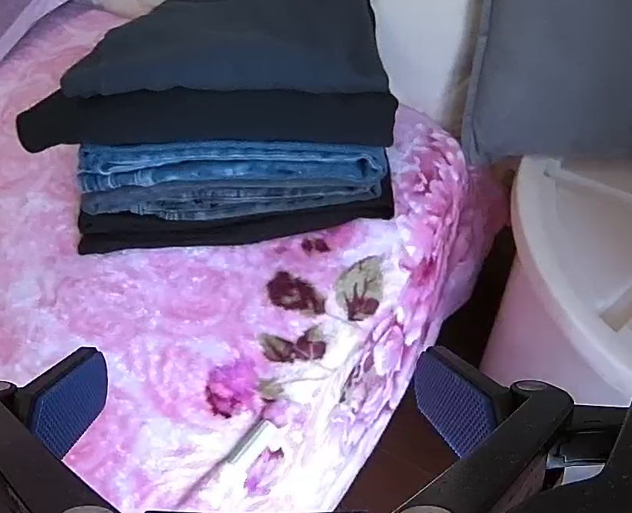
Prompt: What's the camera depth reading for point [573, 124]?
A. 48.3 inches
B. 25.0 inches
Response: B.

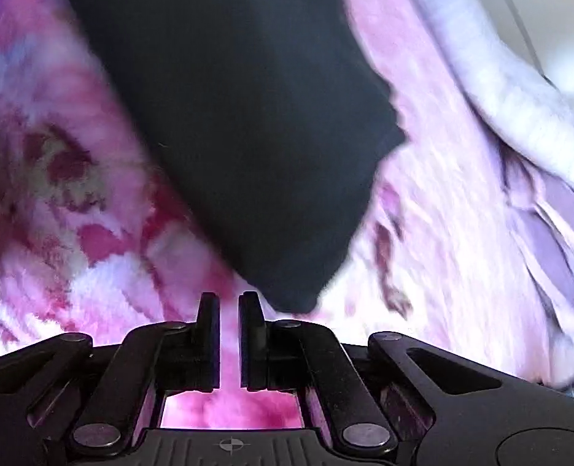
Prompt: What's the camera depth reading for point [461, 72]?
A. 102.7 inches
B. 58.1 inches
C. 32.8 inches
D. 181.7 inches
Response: C.

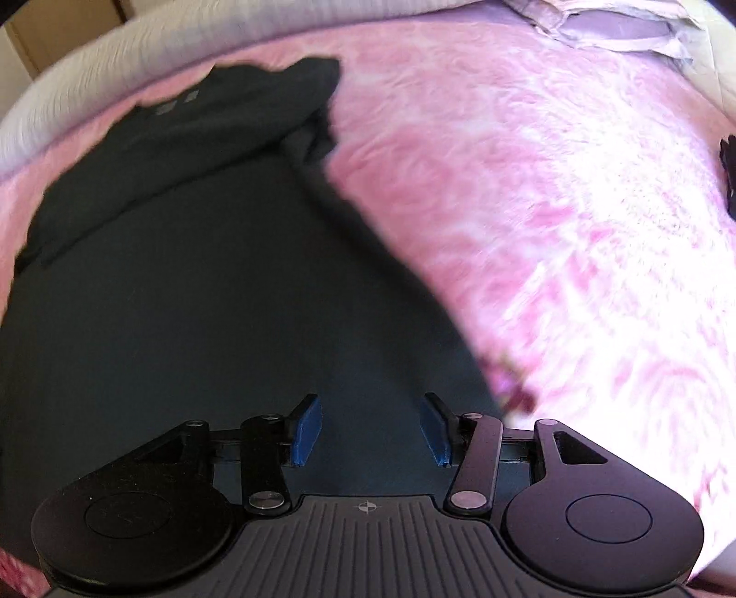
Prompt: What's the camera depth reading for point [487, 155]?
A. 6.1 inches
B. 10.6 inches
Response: B.

